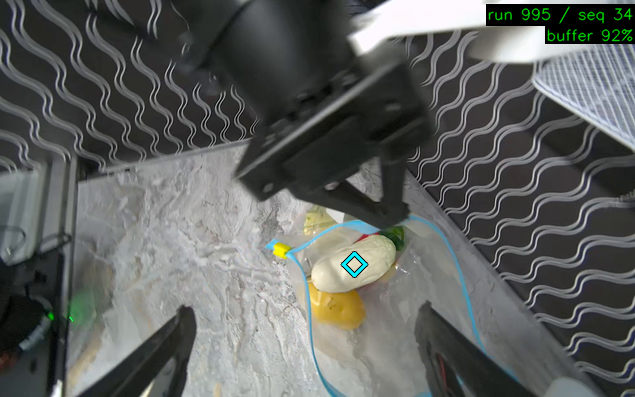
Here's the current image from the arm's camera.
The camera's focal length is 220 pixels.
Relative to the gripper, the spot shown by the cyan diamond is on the right.
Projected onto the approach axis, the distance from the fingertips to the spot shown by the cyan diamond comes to 14 centimetres.
